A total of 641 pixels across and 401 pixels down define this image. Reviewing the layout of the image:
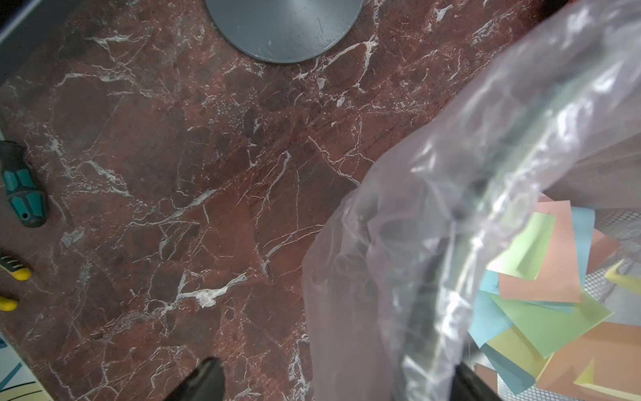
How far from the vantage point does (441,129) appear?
60mm

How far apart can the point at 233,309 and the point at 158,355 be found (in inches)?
4.22

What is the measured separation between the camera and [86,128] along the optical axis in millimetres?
352

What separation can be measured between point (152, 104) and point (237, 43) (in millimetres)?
126

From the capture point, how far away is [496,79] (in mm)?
60

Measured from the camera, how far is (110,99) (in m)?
0.35

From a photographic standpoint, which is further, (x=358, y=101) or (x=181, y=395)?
(x=358, y=101)

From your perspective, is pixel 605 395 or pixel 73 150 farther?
pixel 73 150

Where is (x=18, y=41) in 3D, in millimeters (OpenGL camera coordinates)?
(-170, 83, -163)

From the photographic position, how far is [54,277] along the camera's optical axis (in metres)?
0.35

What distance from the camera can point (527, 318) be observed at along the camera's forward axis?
20.0cm

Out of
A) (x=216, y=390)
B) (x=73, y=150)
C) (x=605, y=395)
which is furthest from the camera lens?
(x=73, y=150)

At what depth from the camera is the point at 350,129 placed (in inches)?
13.02

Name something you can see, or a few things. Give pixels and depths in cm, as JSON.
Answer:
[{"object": "screwdriver", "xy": [22, 187], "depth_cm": 32.8}]

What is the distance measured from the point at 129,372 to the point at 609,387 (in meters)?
0.46

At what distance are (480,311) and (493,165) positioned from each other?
0.22m

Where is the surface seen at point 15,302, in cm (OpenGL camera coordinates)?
(-37.0, -11.7, -33.9)

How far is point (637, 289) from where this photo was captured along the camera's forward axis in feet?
0.55
